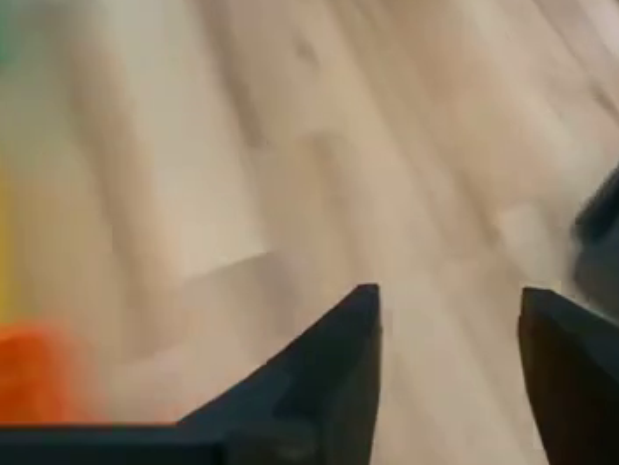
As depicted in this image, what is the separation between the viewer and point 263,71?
29.4cm

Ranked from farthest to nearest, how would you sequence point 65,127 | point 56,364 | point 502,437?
point 65,127 > point 502,437 > point 56,364

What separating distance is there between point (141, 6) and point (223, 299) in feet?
0.564

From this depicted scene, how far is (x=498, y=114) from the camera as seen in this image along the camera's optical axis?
0.911 ft

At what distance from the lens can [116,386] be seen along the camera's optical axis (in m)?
0.234

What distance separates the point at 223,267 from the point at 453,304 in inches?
3.89

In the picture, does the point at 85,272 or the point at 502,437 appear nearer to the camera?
the point at 502,437

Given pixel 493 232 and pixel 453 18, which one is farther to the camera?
pixel 453 18

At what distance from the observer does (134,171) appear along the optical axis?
0.273 metres

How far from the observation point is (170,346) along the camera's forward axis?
23.9cm

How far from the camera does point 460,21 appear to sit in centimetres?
30.4

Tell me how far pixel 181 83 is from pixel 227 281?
0.354 feet

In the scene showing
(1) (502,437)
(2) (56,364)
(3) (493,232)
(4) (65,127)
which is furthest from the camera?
(4) (65,127)

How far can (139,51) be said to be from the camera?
30.3cm

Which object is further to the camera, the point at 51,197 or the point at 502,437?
the point at 51,197

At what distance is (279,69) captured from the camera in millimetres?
294

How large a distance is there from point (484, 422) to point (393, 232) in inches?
3.47

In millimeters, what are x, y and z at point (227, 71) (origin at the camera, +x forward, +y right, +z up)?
(295, -40, 82)

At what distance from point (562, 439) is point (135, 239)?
0.211 meters

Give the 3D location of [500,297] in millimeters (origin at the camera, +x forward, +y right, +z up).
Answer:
(240, 83, -28)

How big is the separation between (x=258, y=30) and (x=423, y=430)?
8.44 inches

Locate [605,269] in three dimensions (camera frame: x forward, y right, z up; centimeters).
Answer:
(24.2, 13.4, -1.7)

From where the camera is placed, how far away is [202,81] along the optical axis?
293 millimetres
